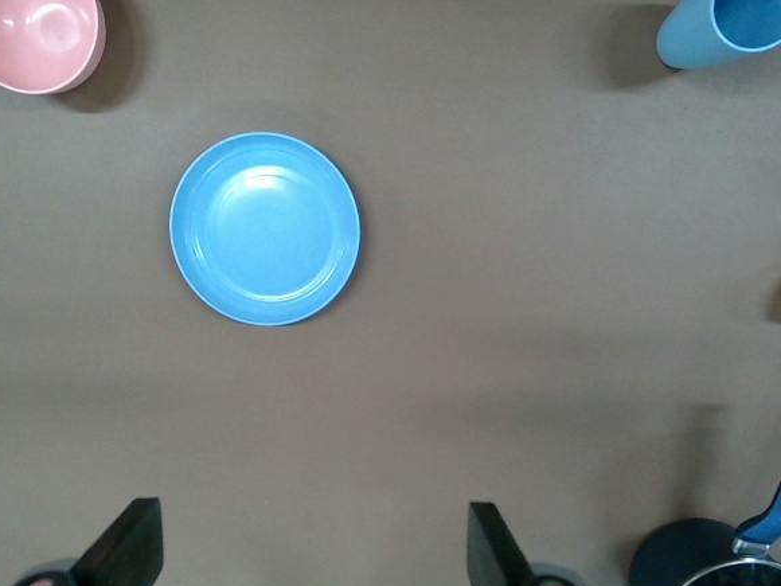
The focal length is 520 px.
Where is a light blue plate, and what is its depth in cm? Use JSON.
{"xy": [266, 229], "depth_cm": 55.6}
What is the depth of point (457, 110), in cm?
53.1
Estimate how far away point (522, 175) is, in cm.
54.4
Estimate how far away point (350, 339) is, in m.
0.587
